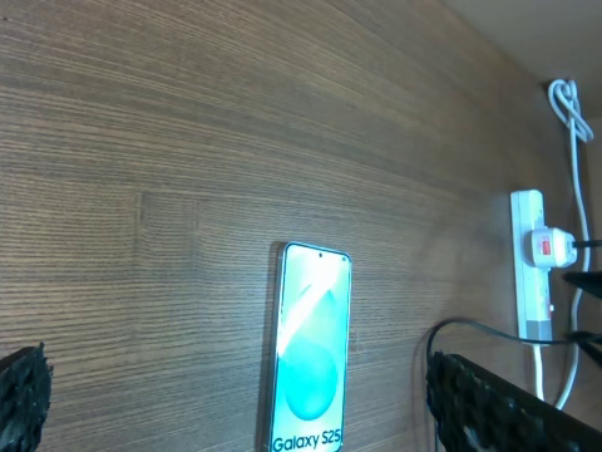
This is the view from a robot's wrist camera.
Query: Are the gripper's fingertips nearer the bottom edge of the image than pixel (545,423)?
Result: no
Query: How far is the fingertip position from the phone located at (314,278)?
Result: 20.3 cm
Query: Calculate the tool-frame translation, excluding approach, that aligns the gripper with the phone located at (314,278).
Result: right: 4.9 cm and down: 8.9 cm
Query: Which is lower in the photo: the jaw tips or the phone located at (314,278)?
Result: the jaw tips
